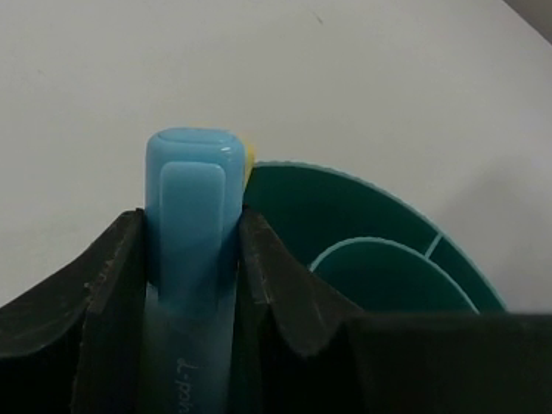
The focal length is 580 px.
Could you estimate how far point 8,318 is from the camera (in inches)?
3.17

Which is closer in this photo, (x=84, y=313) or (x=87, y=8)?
(x=84, y=313)

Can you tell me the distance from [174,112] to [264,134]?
0.183 ft

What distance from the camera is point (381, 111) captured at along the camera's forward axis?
405 mm

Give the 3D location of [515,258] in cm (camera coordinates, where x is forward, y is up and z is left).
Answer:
(38.2, -3.1, -14.9)

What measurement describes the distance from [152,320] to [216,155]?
0.042 m

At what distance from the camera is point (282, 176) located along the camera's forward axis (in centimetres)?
20.7

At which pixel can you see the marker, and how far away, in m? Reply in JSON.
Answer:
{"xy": [191, 202], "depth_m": 0.124}

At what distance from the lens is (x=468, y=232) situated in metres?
0.376

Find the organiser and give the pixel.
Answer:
(390, 246)

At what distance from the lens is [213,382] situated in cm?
13.7

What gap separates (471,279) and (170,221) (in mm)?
130

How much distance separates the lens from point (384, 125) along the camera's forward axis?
1.303 feet

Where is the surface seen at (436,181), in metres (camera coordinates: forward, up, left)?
(0.389, 0.017, -0.103)

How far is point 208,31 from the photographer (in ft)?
1.216

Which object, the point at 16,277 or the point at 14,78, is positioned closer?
the point at 16,277

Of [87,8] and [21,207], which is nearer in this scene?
[21,207]

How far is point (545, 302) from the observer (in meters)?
0.371

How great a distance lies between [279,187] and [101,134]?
124 millimetres
